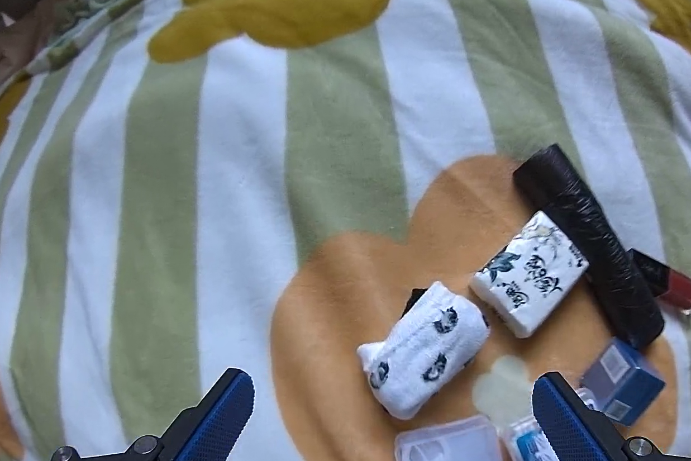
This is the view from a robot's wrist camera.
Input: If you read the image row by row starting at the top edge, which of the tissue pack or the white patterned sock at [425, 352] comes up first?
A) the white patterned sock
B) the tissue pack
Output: B
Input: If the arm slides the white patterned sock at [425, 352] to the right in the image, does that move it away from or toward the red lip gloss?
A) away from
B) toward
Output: B
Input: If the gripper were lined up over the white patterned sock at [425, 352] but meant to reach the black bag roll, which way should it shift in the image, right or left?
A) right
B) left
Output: A
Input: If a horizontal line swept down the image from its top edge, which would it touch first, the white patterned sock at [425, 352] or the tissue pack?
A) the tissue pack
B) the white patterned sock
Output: A
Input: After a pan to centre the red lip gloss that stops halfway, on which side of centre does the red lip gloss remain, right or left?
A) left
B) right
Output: B
